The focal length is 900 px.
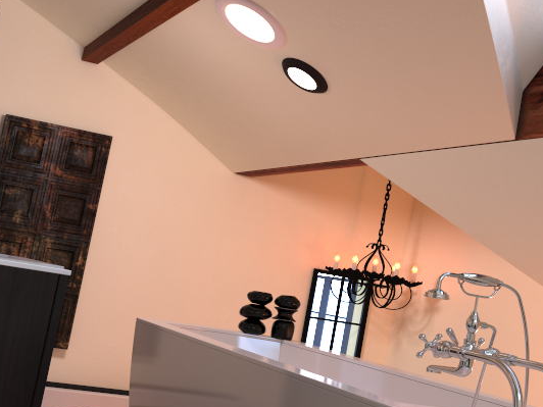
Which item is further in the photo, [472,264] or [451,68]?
[472,264]

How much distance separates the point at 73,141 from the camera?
5.22m

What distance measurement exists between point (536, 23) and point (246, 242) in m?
2.91

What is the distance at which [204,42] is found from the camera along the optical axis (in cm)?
429

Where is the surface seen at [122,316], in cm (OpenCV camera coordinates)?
(-90, 68, 541)

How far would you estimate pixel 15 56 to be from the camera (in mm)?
5161

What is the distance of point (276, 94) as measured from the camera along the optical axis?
14.3ft

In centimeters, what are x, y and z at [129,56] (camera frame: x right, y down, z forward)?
(-80, -83, 505)

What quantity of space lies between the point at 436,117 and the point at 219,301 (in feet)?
8.12

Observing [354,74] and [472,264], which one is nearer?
[354,74]

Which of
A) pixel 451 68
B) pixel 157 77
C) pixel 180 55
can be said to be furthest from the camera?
pixel 157 77

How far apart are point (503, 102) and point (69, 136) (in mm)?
2803

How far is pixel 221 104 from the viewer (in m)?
4.88

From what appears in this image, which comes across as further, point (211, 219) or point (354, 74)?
point (211, 219)

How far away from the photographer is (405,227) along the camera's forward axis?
628 cm

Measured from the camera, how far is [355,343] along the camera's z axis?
6.10 meters

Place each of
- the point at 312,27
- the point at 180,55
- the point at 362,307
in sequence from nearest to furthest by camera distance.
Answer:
the point at 312,27
the point at 180,55
the point at 362,307

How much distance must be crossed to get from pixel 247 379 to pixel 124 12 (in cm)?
232

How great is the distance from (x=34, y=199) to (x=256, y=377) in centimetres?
269

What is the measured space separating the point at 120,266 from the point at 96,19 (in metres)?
1.50

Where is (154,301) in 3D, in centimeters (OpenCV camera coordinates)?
(-71, 60, 550)

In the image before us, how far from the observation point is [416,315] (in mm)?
6001

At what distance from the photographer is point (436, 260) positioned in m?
5.94
